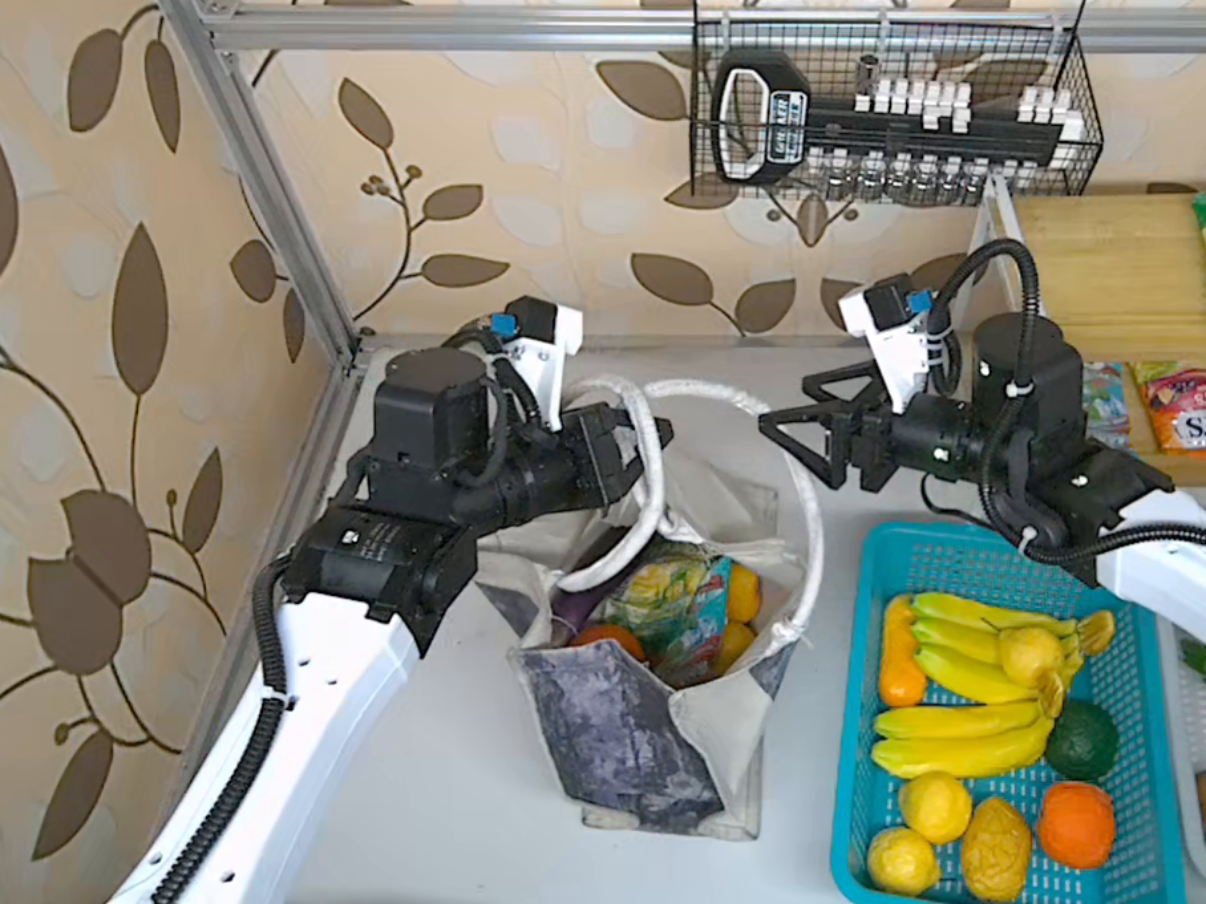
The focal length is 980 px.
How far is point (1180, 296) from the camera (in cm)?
80.4
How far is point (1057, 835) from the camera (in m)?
0.80
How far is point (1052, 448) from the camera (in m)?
0.64
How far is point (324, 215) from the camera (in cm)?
112.3
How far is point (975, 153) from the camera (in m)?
0.86
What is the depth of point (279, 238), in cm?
111.7
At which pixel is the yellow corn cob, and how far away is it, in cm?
(998, 843), 80.2 cm
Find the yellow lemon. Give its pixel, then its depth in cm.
(939, 806), 81.9 cm
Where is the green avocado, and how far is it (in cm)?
(1084, 740), 84.2 cm
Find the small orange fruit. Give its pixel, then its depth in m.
(903, 680), 0.898 m
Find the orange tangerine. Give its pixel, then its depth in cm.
(1079, 823), 79.8 cm
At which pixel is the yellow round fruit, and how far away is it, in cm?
(901, 863), 78.9 cm
